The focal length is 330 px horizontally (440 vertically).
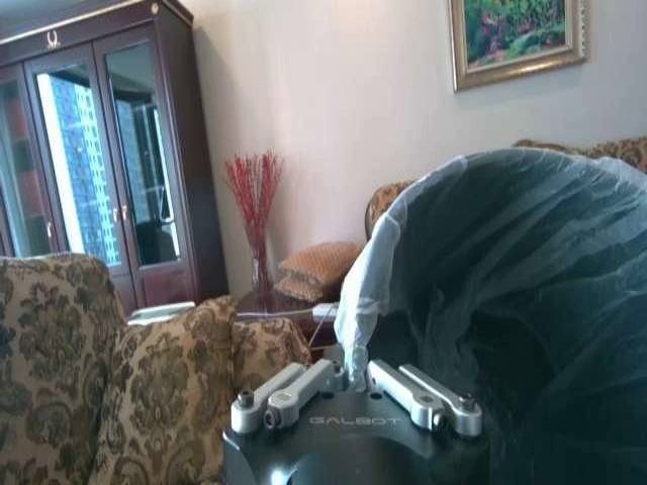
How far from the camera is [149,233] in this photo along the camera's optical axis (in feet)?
7.140

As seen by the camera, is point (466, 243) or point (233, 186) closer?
point (466, 243)

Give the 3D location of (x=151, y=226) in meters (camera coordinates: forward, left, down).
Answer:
(2.170, 1.184, -0.094)

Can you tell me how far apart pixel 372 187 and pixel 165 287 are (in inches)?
58.92

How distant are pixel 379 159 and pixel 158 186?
4.887ft

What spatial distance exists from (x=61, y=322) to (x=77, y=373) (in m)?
0.123

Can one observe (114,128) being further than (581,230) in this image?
Yes

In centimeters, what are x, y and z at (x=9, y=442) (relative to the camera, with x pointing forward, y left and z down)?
(75.7, 74.0, 34.2)

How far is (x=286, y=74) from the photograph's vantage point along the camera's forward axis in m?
2.320

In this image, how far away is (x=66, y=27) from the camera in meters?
2.043

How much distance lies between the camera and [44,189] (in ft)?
7.233

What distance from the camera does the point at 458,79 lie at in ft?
7.079

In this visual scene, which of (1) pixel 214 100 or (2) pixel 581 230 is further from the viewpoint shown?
(1) pixel 214 100

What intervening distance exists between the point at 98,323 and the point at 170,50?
1513 mm

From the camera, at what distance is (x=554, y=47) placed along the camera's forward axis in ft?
6.815

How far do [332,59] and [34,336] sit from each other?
198.4 centimetres

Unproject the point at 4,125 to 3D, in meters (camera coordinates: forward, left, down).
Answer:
(2.267, 2.255, -0.624)

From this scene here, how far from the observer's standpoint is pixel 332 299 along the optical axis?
1840 mm

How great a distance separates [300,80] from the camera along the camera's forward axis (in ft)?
7.584

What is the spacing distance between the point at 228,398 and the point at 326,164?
1.628m

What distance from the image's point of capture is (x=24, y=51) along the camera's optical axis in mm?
2094
